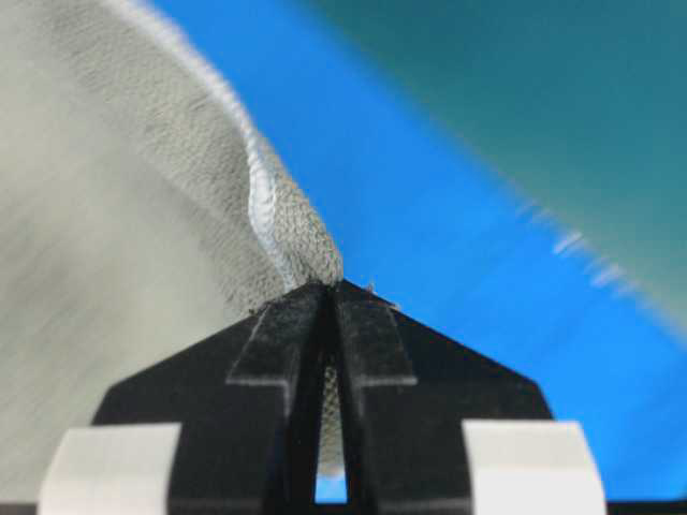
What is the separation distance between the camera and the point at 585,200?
1.439 feet

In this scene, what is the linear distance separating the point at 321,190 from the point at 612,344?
0.648 ft

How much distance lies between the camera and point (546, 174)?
0.438m

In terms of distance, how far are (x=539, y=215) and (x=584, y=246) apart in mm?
34

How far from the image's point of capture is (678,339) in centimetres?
42.5

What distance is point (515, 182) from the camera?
1.425 ft

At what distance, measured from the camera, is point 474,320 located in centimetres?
41.0

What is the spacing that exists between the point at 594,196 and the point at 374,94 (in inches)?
6.01

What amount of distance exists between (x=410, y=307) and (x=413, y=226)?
1.94 inches

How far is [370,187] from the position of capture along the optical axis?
0.420 m

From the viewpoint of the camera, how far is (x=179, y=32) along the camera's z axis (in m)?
0.425

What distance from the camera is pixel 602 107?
0.454 metres

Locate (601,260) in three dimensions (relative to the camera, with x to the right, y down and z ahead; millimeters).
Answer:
(162, -5, 430)

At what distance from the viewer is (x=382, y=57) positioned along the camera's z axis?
0.442 meters

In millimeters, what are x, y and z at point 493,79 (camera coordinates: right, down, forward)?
(99, -120, 447)

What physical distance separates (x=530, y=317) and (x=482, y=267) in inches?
1.61

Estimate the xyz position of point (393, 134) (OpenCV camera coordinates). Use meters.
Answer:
(0.033, -0.082, 0.431)

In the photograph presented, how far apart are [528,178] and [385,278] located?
0.113 metres
